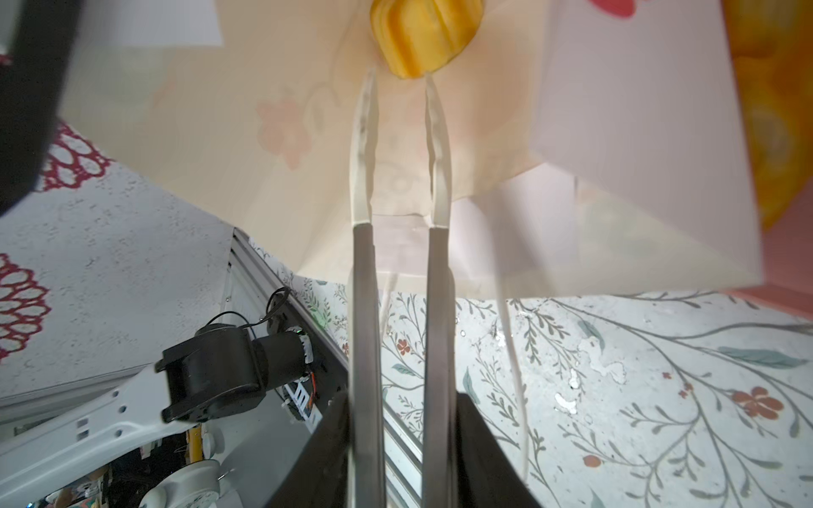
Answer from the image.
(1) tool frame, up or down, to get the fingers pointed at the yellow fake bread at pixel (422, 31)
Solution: up
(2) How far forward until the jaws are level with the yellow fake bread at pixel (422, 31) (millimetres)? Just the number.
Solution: 158
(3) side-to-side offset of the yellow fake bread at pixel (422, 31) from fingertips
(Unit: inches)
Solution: 0.6 to the right
